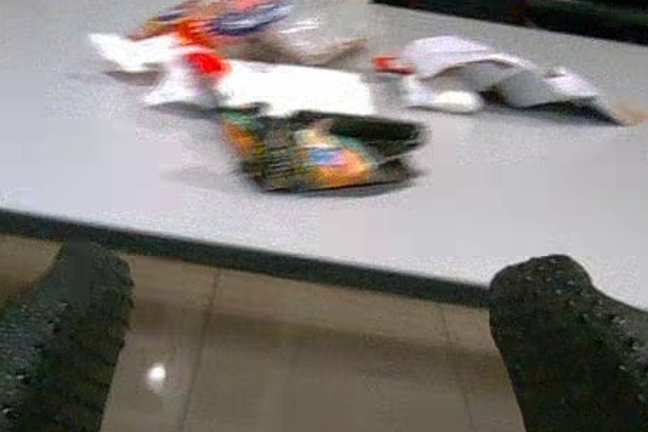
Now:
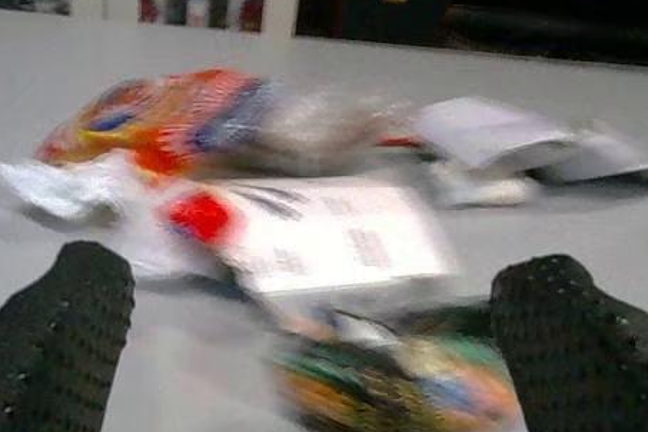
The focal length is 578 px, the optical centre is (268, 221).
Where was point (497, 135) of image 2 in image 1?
[449, 54]
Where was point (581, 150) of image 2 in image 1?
[526, 75]
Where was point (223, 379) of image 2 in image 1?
[200, 146]
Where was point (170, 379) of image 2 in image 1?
[170, 141]
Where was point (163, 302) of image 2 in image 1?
[178, 115]
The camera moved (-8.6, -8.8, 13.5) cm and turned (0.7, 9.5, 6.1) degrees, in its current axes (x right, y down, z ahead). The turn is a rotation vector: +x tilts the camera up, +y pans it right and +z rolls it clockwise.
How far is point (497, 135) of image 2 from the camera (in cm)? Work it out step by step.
Match in image 1: (449, 54)
Lens distortion: small
Without the rotation = (449, 54) rotated by (-0.7, -9.5, -6.1) degrees = (330, 55)
Shift in x = 330 - 497 = -167 px
Pixels from centre = 330 - 268 = 62 px
Depth = (focal length × move right - pixels from centre × move ahead) / shift = (578 × (-8.6) - 62 × 13.5) / (-167) = (-4970.8 - 837) / (-167) = -5807.8 / (-167) = 34.8 cm
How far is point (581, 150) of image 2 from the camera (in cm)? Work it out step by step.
Match in image 1: (526, 75)
Lens distortion: small
Without the rotation = (526, 75) rotated by (-0.7, -9.5, -6.1) degrees = (402, 70)
Shift in x = 402 - 581 = -179 px
Pixels from centre = 402 - 268 = 134 px
Depth = (focal length × move right - pixels from centre × move ahead) / shift = (578 × (-8.6) - 134 × 13.5) / (-179) = (-4970.8 - 1809) / (-179) = -6779.8 / (-179) = 37.9 cm
